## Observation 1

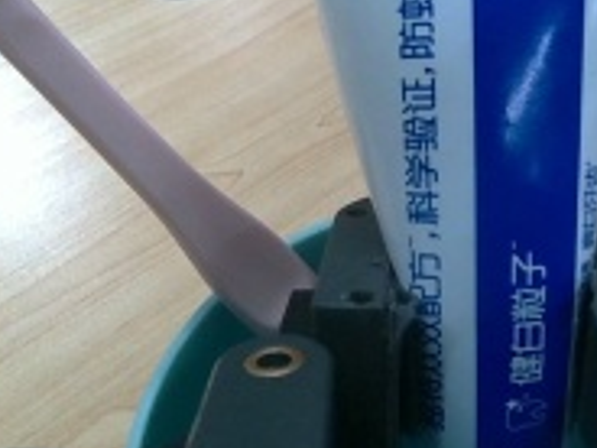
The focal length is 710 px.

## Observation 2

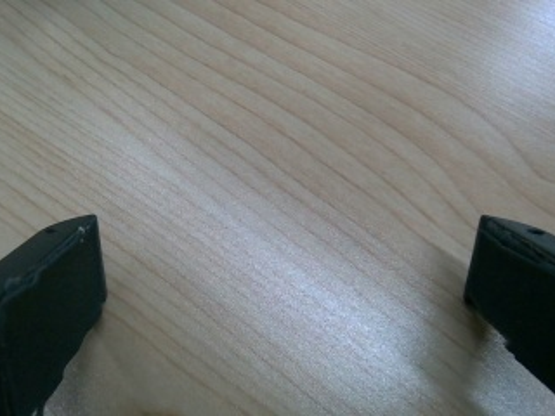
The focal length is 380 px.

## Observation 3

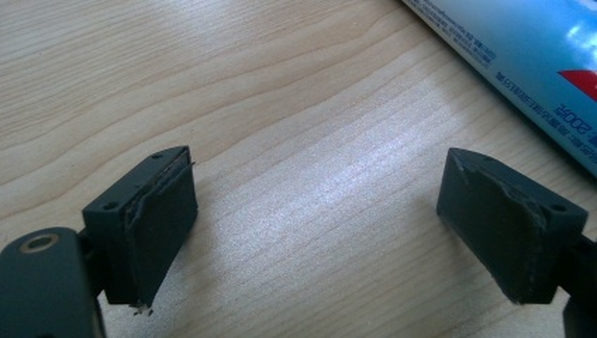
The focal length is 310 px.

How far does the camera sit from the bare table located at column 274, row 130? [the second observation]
12.1 centimetres
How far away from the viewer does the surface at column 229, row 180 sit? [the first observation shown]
26.7 centimetres
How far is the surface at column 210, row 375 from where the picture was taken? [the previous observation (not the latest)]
8.8 centimetres
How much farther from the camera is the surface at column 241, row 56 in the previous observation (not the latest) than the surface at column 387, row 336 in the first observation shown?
6.7 centimetres
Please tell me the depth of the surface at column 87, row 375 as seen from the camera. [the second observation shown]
8.6 centimetres
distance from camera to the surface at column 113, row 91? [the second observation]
12.6 centimetres
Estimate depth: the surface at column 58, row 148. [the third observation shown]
11.2 centimetres
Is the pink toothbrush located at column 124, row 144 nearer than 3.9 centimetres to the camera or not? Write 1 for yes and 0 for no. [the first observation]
0
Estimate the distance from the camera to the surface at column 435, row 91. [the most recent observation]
12.7 centimetres
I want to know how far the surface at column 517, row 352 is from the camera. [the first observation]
6.9 centimetres
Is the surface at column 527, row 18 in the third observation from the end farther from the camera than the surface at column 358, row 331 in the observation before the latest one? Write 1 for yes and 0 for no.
0
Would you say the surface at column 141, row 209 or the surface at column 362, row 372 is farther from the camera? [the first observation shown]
the surface at column 141, row 209
